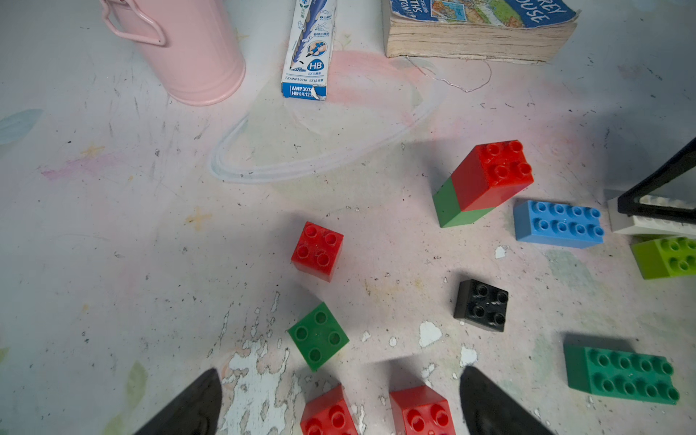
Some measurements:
**Question:** The pink cup located at (182,33) is how far from the camera?
**Answer:** 206 mm

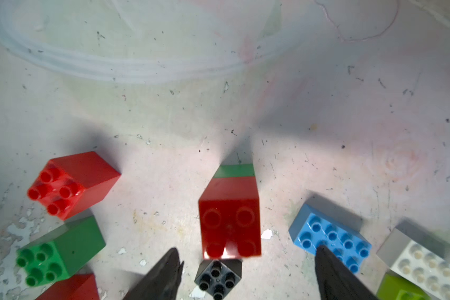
**Question:** The green brick located at (399,292) is how far from the camera?
**Answer:** 168 mm

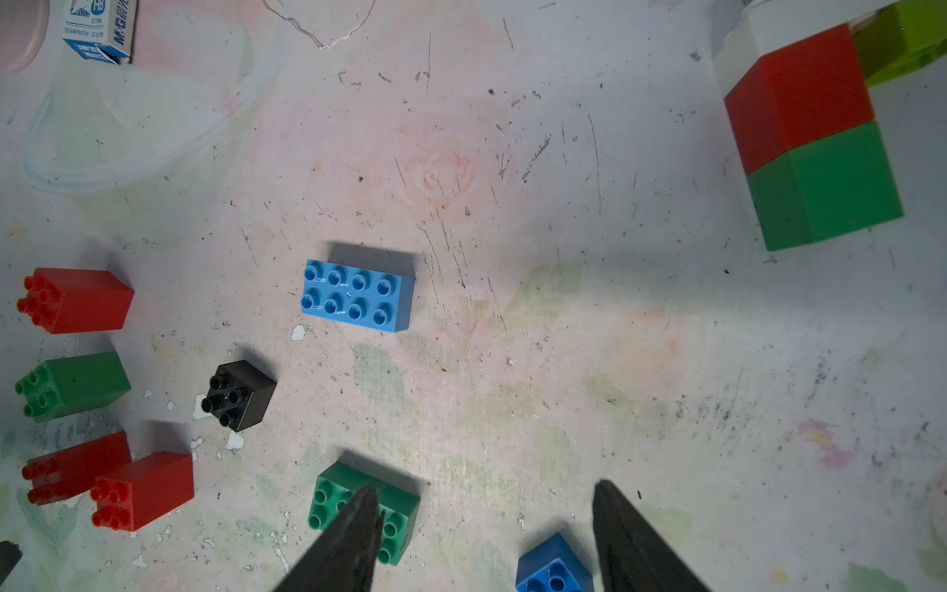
**Question:** The blue square brick located at (346,294) is how far from the camera?
**Answer:** 203 mm

